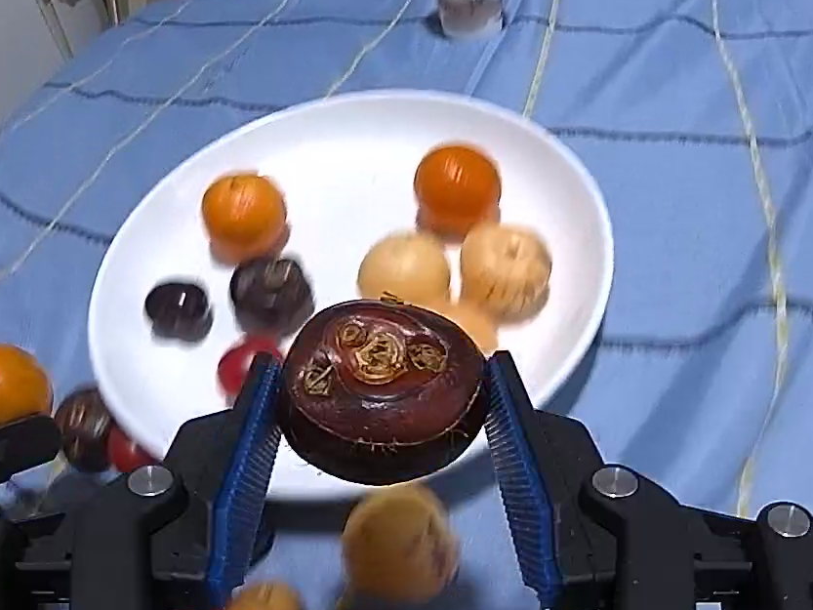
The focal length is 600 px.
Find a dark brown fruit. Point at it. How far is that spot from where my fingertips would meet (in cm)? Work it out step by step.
Where the fingertips would meet: pixel (390, 382), depth ≈ 12.9 cm
Dark brown fruit: pixel (385, 403), depth ≈ 10.6 cm
Forward = object depth - fingertip depth = 10.6 - 12.9 = -2.3 cm
Right of the fingertips ≈ -0.1 cm
Down from the fingertips ≈ -0.2 cm
Distance = √(forward² + right² + down²) = √((-2.3)² + (-0.1)² + (-0.2)²) = 2.3 cm
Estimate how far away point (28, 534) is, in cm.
6.6
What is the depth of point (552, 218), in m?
0.293
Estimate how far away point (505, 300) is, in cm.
25.0
